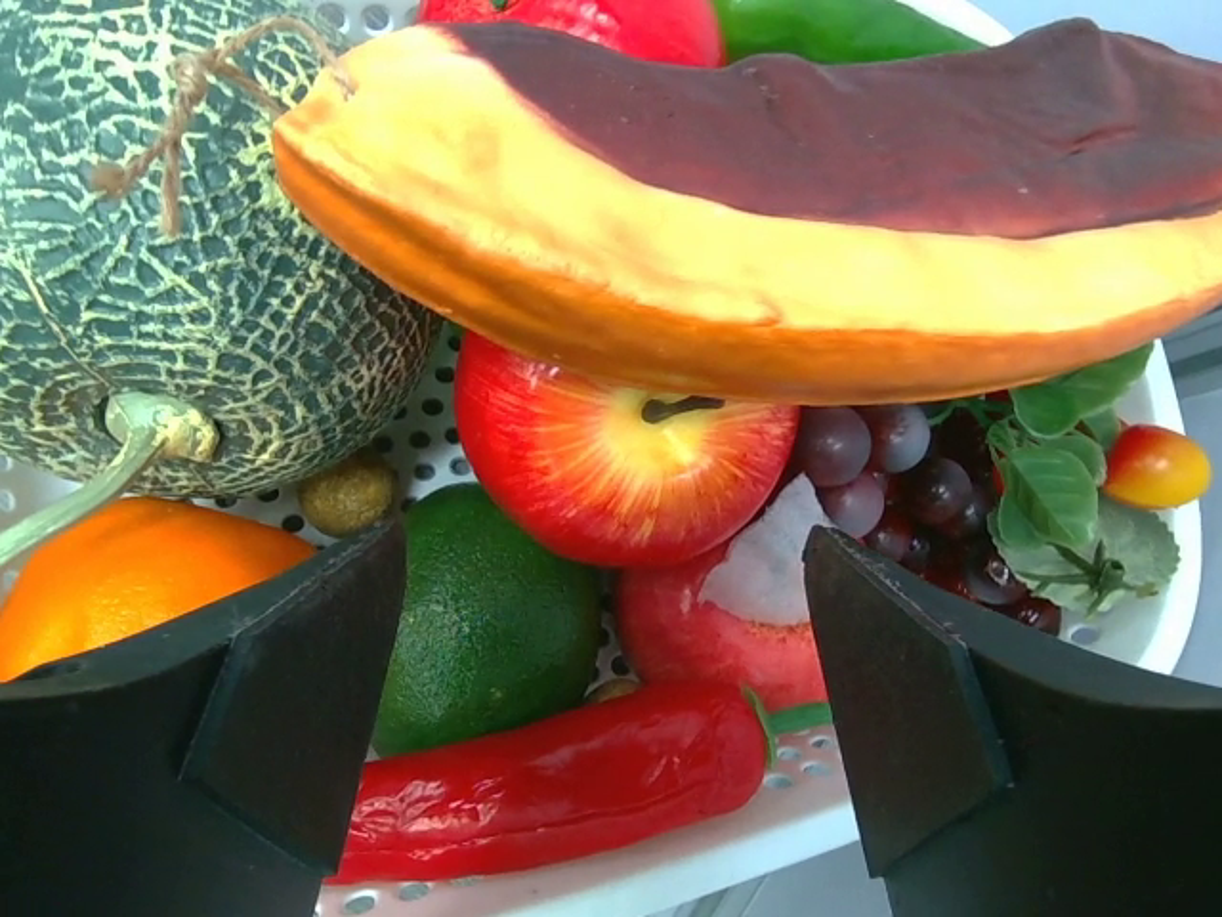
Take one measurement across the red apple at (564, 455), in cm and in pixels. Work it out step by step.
Physical span ≈ 6.8 cm
Edge pixels: (458, 431), (763, 502)
Span in the image = √((763 - 458)² + (502 - 431)²) = 313 px
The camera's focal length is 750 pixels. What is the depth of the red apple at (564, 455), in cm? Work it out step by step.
Depth = focal length × physical span / span in the image = 750 × 6.8 / 313 = 16.3 cm
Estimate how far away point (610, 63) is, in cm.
13.6
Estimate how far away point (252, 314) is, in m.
0.139
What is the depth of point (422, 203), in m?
0.110
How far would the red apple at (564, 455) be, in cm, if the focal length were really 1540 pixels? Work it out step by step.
Depth = focal length × physical span / span in the image = 1540 × 6.8 / 313 = 33.5 cm
